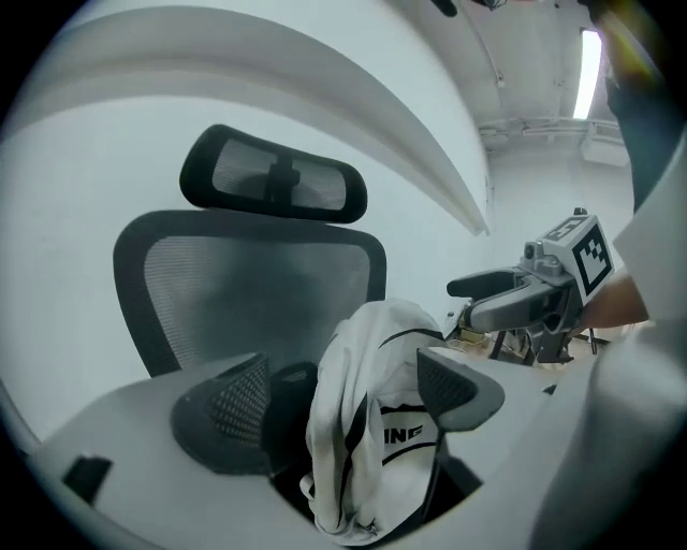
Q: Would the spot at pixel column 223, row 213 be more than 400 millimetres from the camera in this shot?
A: No.
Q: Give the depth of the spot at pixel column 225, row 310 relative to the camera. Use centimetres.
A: 22.4
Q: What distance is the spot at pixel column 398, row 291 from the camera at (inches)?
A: 27.8
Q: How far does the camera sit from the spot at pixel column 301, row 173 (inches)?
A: 11.8
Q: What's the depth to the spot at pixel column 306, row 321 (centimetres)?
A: 32.7
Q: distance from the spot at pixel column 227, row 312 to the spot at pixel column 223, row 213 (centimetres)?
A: 15.7
